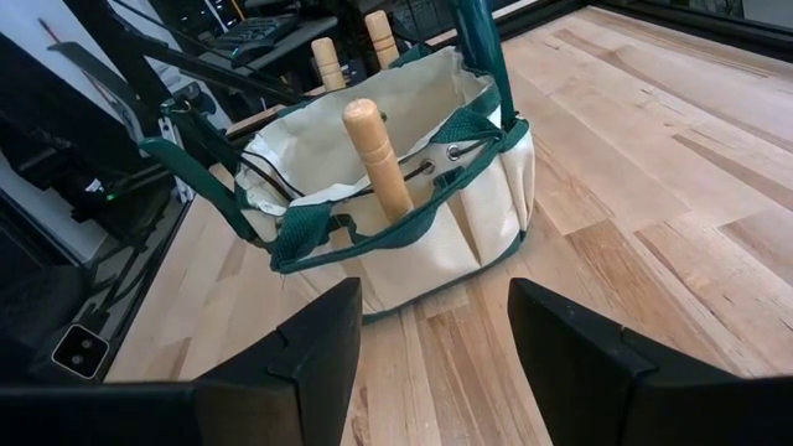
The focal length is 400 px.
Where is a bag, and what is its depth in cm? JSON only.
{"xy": [301, 208], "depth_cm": 23.2}
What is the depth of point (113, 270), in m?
2.672
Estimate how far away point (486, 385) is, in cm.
25.3
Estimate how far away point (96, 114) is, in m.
2.931
